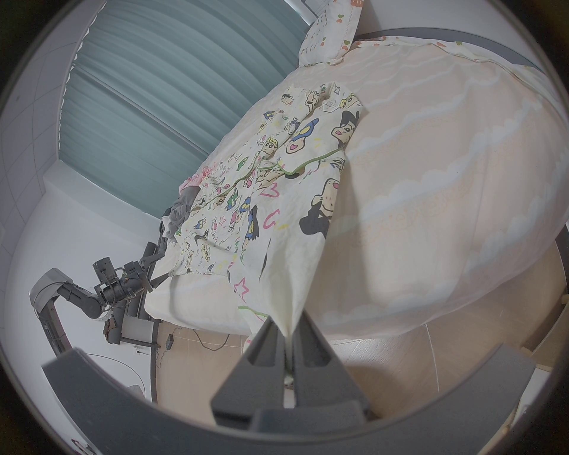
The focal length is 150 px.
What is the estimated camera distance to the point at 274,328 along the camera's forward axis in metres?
0.067

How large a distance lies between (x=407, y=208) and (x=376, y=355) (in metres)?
0.497

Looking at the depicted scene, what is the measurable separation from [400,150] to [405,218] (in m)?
0.071

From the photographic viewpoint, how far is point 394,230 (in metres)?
0.097

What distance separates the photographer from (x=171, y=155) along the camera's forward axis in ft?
4.869

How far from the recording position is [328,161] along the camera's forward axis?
0.128m

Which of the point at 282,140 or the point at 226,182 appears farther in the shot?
the point at 226,182

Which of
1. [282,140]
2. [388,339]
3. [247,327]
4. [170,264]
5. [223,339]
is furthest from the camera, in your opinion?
[223,339]

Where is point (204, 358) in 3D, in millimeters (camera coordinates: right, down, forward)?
(-576, 944, 819)

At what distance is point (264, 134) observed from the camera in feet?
1.223

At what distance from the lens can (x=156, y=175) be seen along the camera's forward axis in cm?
161.2

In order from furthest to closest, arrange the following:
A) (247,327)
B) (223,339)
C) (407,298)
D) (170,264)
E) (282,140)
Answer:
(223,339) → (170,264) → (282,140) → (247,327) → (407,298)

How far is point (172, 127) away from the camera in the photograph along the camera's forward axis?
1244 millimetres

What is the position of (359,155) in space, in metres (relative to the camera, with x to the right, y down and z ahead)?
(0.080, -0.076, 0.142)

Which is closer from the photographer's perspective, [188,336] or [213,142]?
[188,336]

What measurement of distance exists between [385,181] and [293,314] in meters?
0.124

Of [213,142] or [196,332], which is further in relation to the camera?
[213,142]

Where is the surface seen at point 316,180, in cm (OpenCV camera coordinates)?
(2.6, -3.7, 11.7)

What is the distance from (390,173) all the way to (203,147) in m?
1.939

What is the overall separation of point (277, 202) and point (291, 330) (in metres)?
0.107

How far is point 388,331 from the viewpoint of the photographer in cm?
11.2

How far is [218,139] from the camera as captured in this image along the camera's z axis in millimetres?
1483

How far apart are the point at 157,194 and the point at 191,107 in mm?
1361
